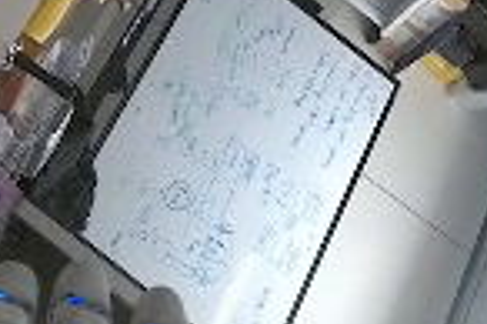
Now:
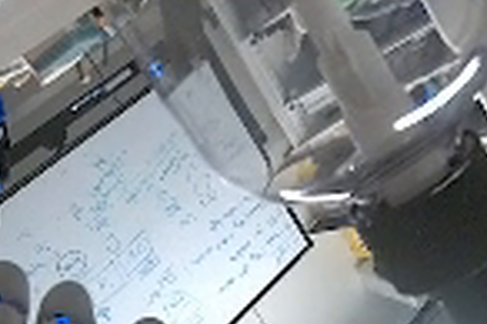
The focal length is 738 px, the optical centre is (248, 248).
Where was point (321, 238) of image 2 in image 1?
[406, 74]
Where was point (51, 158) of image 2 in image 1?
[121, 101]
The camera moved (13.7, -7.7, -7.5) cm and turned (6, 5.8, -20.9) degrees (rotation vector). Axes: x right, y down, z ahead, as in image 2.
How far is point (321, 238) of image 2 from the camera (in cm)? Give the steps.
Same point in image 1: (406, 74)
Lens distortion: small, but non-square pixels can throw off triangulation
Depth by eye: about 294.9 cm
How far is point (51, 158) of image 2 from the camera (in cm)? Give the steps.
Same point in image 1: (121, 101)
Lens distortion: small, but non-square pixels can throw off triangulation
Depth by eye: about 226.6 cm
